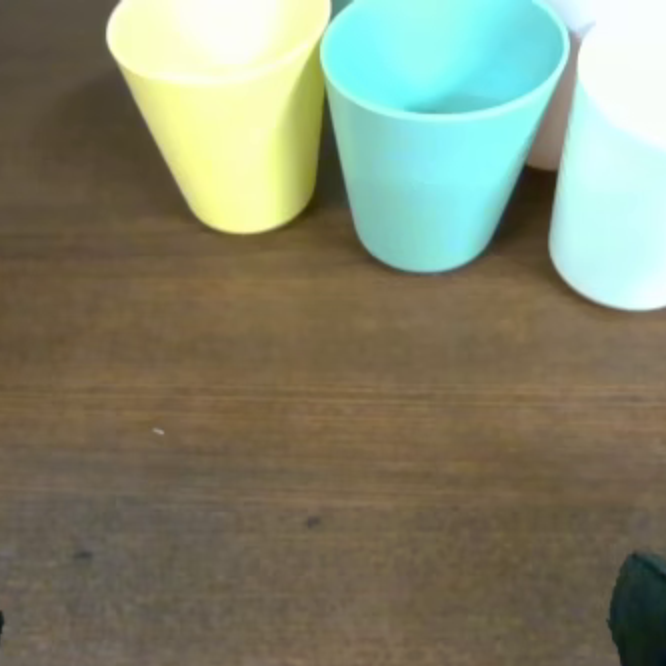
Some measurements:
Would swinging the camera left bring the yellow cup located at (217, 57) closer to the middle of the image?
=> yes
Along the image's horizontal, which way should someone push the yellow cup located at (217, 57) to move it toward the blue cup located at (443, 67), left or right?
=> right
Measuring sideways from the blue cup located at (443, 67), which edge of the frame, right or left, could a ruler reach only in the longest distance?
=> left
